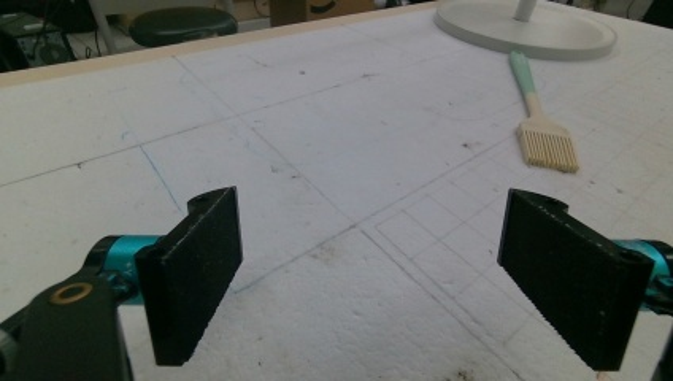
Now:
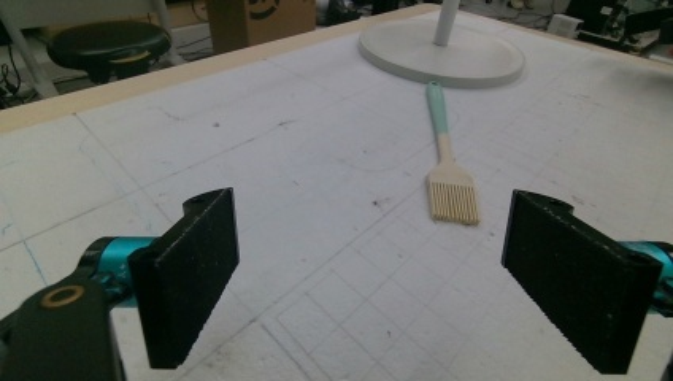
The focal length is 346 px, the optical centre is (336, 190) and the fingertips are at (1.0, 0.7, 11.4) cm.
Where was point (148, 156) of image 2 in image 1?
[241, 92]
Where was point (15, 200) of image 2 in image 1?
[130, 115]
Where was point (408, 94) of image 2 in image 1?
[490, 61]
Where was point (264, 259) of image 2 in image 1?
[359, 179]
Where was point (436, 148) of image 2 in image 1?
[524, 106]
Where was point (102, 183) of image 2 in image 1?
[202, 108]
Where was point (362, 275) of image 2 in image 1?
[458, 202]
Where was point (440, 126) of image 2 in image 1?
[527, 87]
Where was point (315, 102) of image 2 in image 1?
[395, 61]
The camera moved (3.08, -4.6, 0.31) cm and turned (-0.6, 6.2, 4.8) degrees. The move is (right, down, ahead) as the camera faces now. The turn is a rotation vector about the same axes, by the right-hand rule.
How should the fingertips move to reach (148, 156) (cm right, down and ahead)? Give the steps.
Same point in image 1: (241, 92)
Lens distortion: small
Corrected for the turn = (241, 92) rotated by (0.6, -6.2, -4.8) degrees = (191, 95)
Disparity in y = 95 − 156 = -61 px
Pixels from centre = 95 − 190 = -95 px
Depth = (focal length × move down − pixels from centre × move ahead) ÷ disparity = (346 × (-4.6) − (-95) × 0.31) ÷ (-61) = (-1591.6 − (-29.45)) ÷ (-61) = -1562.15 ÷ (-61) = 25.6 cm
Right of the camera ≈ -14.1 cm
Down from the camera ≈ -2.6 cm
From the fingertips = (right, down, depth) − fingertips = (-14.1, -2.6, 25.6) − (1.0, 0.7, 11.4) = (-15.1, -3.3, 14.2) cm
Is that point where the fingertips would close? no
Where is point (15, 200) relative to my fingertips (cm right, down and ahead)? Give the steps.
Same point in image 1: (130, 115)
Lens distortion: small
Corrected for the turn = (130, 115) rotated by (0.6, -6.2, -4.8) degrees = (69, 126)
Disparity in y = 126 − 200 = -74 px
Pixels from centre = 126 − 190 = -64 px
Depth = (focal length × move down − pixels from centre × move ahead) ÷ disparity = (346 × (-4.6) − (-64) × 0.31) ÷ (-74) = (-1591.6 − (-19.84)) ÷ (-74) = -1571.76 ÷ (-74) = 21.2 cm
Right of the camera ≈ -19.9 cm
Down from the camera ≈ 0.6 cm
From the fingertips = (right, down, depth) − fingertips = (-19.9, 0.6, 21.2) − (1.0, 0.7, 11.4) = (-20.9, -0.1, 9.8) cm
Is that point where the fingertips would close? no
